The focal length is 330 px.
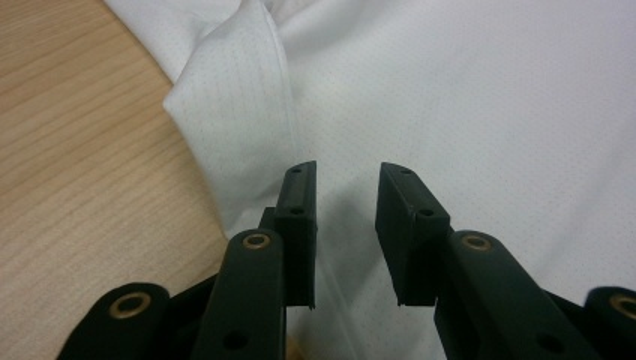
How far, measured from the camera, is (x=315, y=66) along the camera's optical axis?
13.9 centimetres

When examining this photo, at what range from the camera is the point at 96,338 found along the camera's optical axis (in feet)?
0.164

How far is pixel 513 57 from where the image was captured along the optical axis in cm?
15.8

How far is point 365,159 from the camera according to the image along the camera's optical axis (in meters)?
0.126

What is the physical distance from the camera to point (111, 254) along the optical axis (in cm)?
10.2

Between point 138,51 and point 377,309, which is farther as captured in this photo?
point 138,51

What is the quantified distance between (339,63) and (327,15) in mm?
25

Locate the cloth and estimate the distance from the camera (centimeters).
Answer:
(482, 113), 14.2 centimeters

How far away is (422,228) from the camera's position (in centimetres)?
7.2

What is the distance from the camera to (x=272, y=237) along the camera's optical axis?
7.1 centimetres

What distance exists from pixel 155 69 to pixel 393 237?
0.117 metres

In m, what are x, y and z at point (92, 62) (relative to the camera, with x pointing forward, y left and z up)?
(0.132, 0.092, 0.048)

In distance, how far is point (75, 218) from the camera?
0.348 feet

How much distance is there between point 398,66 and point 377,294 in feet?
0.324

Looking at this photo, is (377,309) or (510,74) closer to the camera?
(377,309)

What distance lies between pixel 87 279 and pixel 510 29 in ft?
0.695

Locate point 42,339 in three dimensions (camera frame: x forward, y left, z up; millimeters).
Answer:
(92, 78, -45)

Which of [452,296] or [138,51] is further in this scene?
[138,51]
